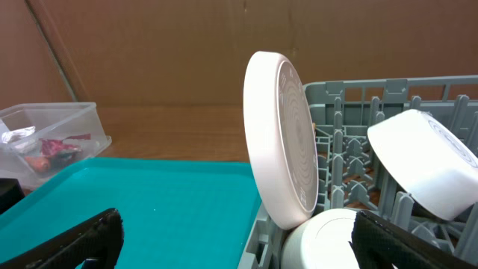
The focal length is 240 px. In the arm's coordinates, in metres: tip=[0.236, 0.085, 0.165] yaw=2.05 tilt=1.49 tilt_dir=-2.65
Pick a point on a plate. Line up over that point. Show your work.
Plate: at (280, 142)
Going straight down, the gripper lands: below the image
Error right in the image ≈ 0.030 m
Error up in the image ≈ 0.092 m
Image right, in the arm's axes = (cos(yaw), sin(yaw)) = (cos(2.05), sin(2.05)) = (-0.461, 0.887)
Image up, in the arm's axes = (-sin(yaw), cos(yaw)) = (-0.887, -0.461)
Move = error right · image right + error up · image up = 0.030 · (-0.461, 0.887) + 0.092 · (-0.887, -0.461) = (-0.095, -0.016) m
Goal = tip + move = (0.236, 0.085) + (-0.095, -0.016) = (0.141, 0.069) m
Length of the move = √((-0.095)² + (-0.016)²) = 0.096 m
Lined up to begin with (within 0.02 m)? 0.096 ≥ 0.02, so no
